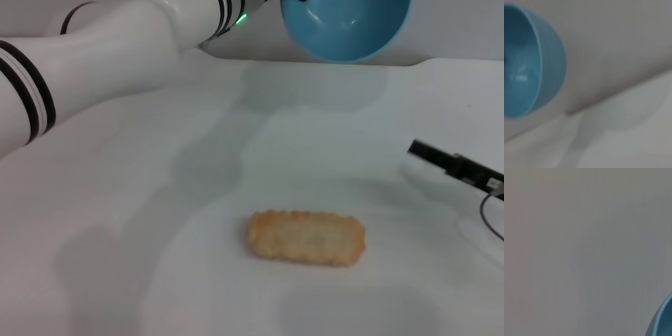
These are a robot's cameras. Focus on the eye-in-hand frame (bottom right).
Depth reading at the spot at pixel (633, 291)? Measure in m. 0.30 meters.
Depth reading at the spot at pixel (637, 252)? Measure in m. 0.30 meters.
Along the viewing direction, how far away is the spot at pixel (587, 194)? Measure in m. 0.26 meters.
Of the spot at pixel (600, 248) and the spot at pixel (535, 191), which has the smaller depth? The spot at pixel (535, 191).
